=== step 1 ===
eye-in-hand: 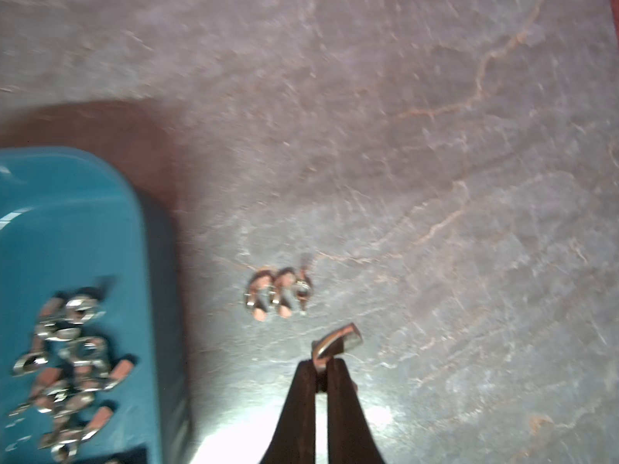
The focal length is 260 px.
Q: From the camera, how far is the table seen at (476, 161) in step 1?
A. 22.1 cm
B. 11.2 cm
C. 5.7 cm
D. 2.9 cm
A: A.
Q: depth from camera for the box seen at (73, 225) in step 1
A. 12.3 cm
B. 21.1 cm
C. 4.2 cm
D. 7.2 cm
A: B.
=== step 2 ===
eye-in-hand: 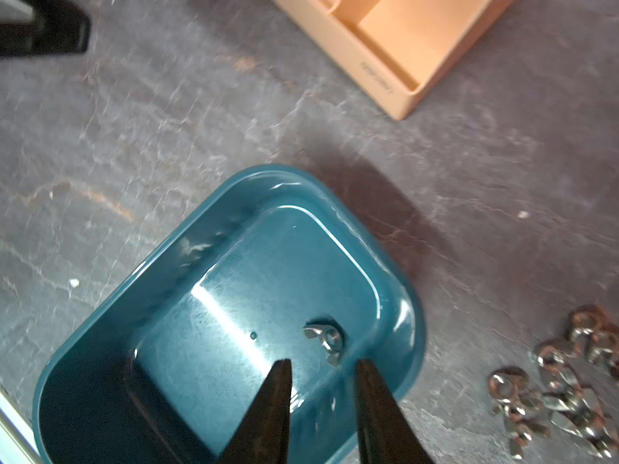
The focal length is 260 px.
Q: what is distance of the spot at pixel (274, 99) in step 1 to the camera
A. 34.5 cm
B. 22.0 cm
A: B.
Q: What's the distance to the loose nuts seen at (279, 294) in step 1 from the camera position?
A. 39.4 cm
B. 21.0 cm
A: B.
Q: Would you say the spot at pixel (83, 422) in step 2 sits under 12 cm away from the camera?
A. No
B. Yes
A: A.
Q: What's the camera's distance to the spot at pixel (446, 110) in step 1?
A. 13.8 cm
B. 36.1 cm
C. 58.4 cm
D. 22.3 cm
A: D.
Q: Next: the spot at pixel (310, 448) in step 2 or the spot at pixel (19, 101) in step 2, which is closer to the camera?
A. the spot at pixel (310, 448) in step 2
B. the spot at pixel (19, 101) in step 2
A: A.
